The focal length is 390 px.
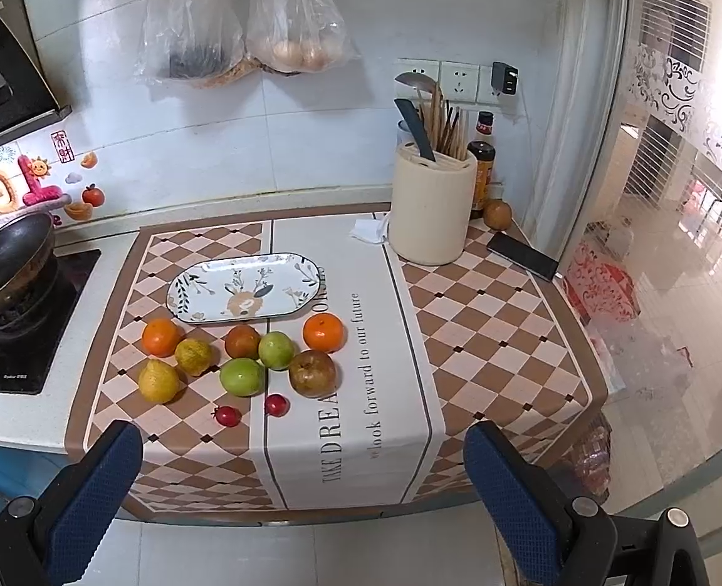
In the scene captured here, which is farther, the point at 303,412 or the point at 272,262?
the point at 272,262

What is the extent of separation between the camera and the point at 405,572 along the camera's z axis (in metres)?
0.952

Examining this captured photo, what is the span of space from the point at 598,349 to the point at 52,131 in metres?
1.281

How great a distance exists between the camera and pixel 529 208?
0.849 meters

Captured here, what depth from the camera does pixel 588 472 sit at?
36.16 inches

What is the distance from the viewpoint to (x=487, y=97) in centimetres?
73.2

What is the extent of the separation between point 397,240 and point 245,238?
316mm

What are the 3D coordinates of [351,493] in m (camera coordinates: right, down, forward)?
(-0.008, 0.346, 0.606)

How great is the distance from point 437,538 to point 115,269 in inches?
47.00

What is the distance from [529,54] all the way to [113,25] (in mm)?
840

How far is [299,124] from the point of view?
73.4 cm

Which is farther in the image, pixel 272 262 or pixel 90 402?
pixel 272 262

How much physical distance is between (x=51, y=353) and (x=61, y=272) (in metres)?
0.260

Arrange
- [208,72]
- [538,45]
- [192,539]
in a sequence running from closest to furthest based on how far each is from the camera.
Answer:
[208,72] < [538,45] < [192,539]

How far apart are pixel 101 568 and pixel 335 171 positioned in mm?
1425

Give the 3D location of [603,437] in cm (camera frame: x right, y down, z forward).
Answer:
(76.7, 42.2, 95.9)

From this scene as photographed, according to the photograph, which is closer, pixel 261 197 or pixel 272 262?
pixel 272 262

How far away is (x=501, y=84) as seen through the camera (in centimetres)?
66.4

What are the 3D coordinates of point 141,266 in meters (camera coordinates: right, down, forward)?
(-0.461, -0.062, 0.724)

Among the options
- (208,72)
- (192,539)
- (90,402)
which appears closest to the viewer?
(90,402)

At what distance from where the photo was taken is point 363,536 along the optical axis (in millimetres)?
1034

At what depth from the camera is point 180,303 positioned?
0.631 metres

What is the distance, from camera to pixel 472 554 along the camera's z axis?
0.997 m
